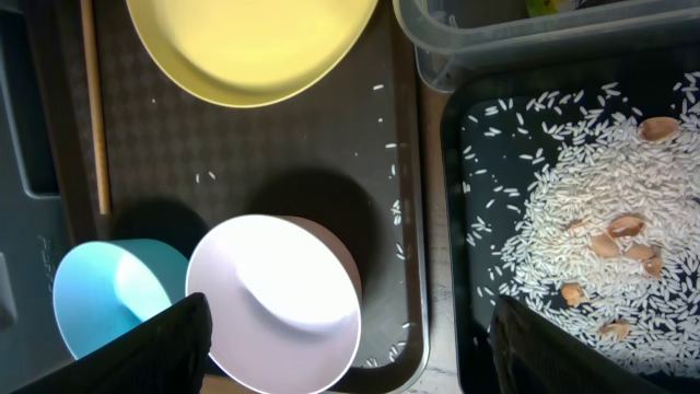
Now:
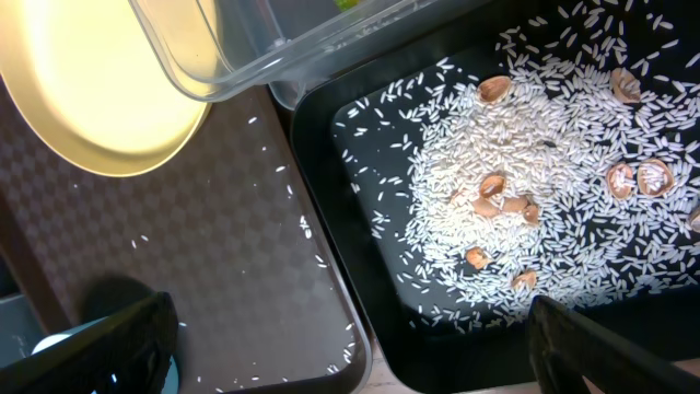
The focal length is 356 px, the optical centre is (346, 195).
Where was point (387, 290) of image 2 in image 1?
[463, 300]
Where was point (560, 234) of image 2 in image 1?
[671, 295]
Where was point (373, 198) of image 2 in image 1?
[481, 203]
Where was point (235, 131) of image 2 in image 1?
[354, 94]
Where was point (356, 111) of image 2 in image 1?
[495, 109]
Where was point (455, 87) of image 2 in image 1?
[613, 115]
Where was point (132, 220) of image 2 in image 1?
[205, 153]
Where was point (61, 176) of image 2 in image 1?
[141, 87]
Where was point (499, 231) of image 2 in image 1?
[607, 274]
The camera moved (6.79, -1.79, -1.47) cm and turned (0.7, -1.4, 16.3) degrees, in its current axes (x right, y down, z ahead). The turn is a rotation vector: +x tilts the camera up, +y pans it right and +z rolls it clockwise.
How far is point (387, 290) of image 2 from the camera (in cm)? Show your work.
Same point in image 1: (463, 300)
Lens distortion: small
Corrected for the turn = (463, 300) rotated by (-0.7, 1.4, -16.3) degrees = (499, 267)
Shift in x = 499 − 387 = 112 px
Pixels from centre = 499 − 346 = 153 px
Depth = (focal length × move right − pixels from centre × move ahead) / shift = (356 × 6.79 − 153 × (-1.47)) / 112 = (2417.24 − (-224.91)) / 112 = 2642.15 / 112 = 23.6 cm
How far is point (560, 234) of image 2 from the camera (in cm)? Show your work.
Same point in image 1: (671, 295)
Lens distortion: small
Corrected for the turn = (671, 295) rotated by (-0.7, 1.4, -16.3) degrees = (704, 203)
Shift in x = 704 − 560 = 144 px
Pixels from centre = 704 − 346 = 358 px
Depth = (focal length × move right − pixels from centre × move ahead) / shift = (356 × 6.79 − 358 × (-1.47)) / 144 = (2417.24 − (-526.26)) / 144 = 2943.5 / 144 = 20.4 cm
